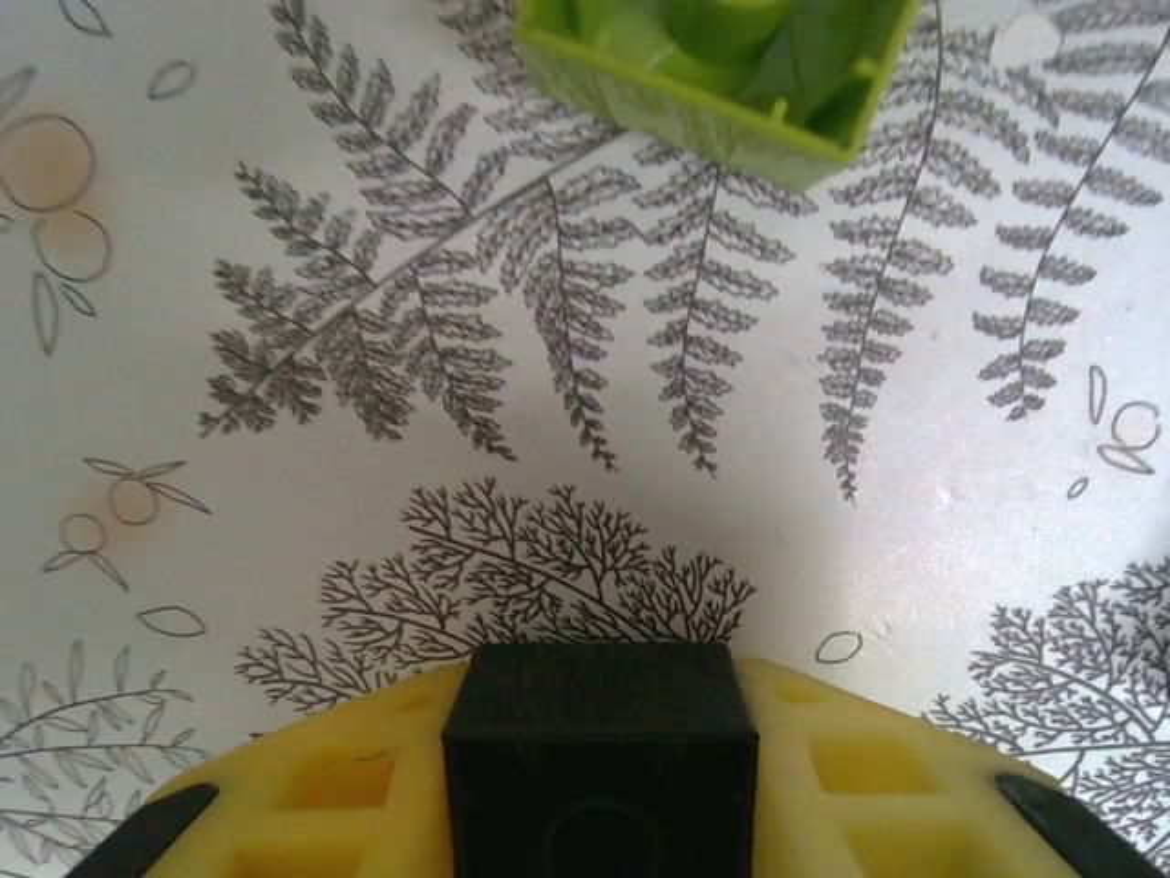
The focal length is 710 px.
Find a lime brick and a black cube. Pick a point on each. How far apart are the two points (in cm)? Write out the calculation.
Lime brick: at (713, 74), depth: about 7.7 cm
Black cube: at (600, 732), depth: about 7.2 cm
Difference across the image: about 7.0 cm
Depth difference = 7.7 - 7.2 = 0.5 cm
Total distance = sqrt(difference across the image^2 + depth difference^2) = sqrt(7.0^2 + 0.5^2) = 7.0 cm
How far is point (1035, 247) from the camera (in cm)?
8.3
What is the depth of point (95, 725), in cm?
10.2
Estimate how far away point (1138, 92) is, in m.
0.079
